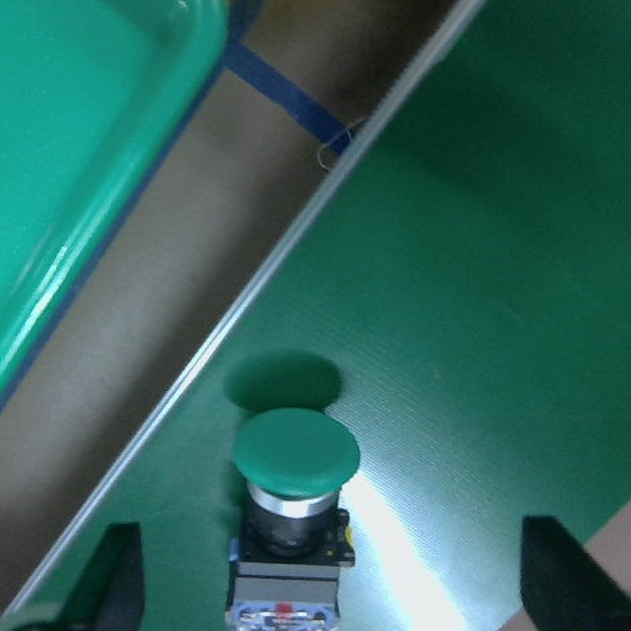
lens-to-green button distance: 8 inches
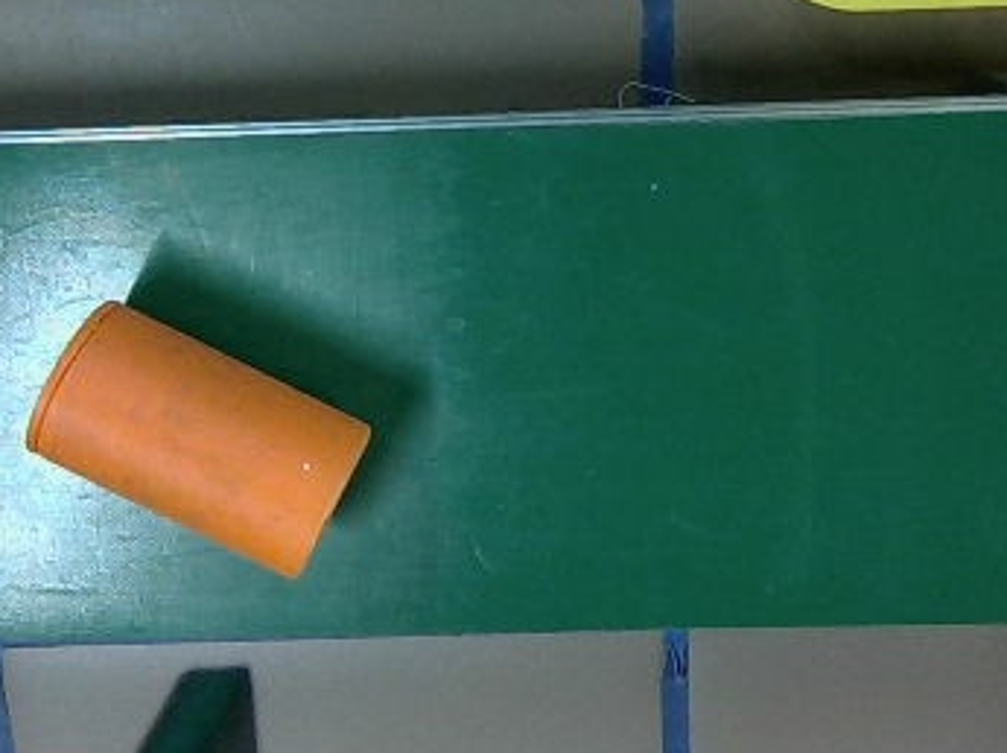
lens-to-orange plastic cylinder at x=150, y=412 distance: 14 inches
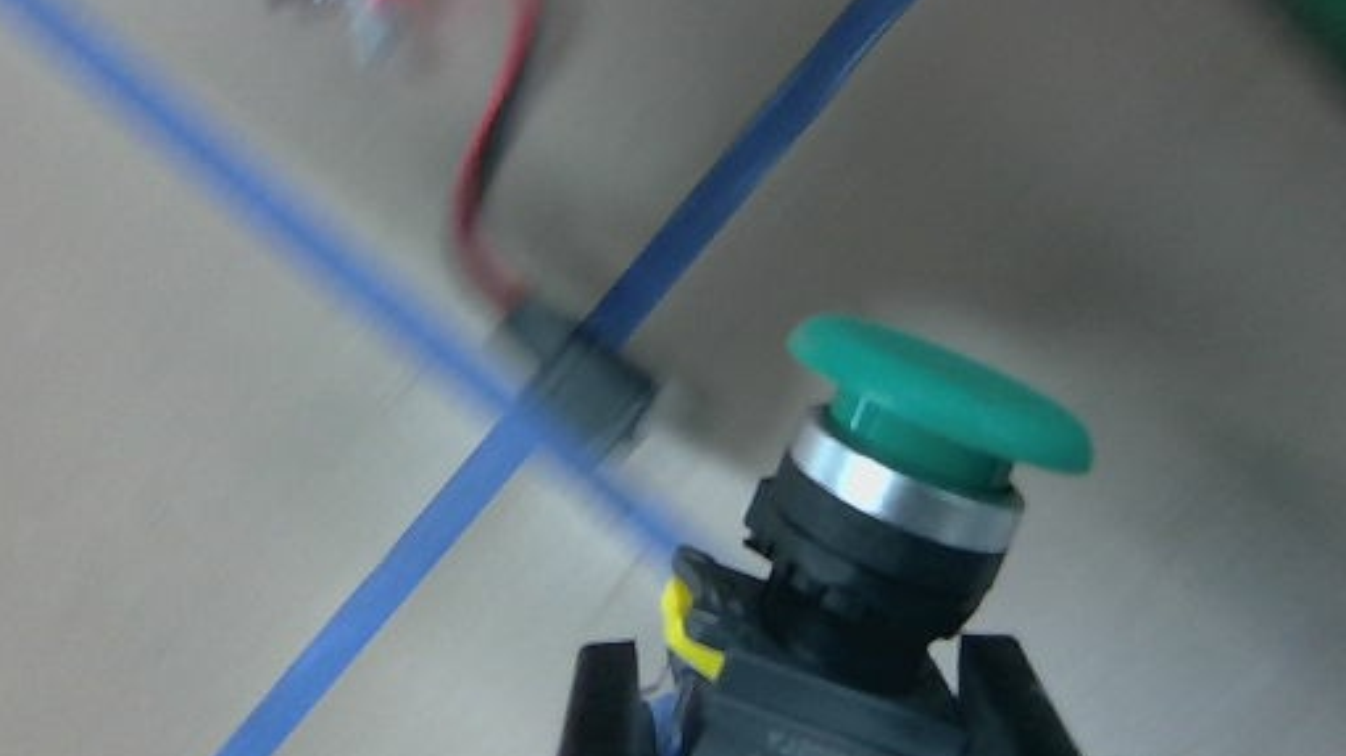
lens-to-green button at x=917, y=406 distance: 6 inches
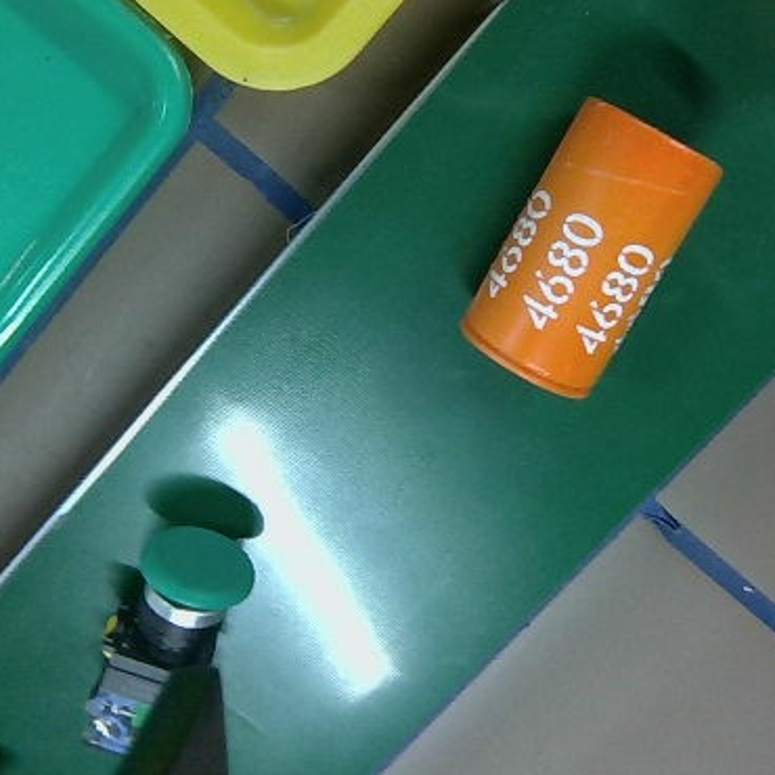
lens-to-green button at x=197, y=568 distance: 13 inches
